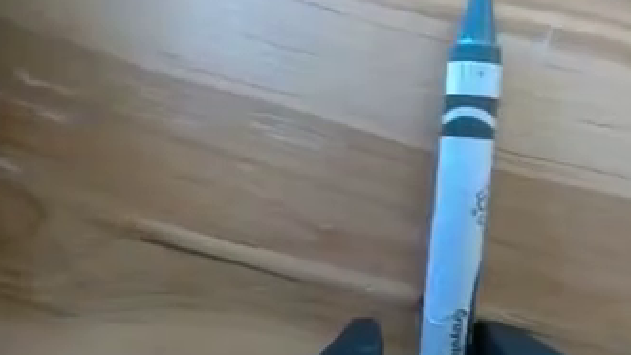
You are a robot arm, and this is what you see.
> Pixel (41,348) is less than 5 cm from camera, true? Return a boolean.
False
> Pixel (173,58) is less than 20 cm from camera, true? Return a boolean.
True
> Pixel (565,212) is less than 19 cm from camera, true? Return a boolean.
True
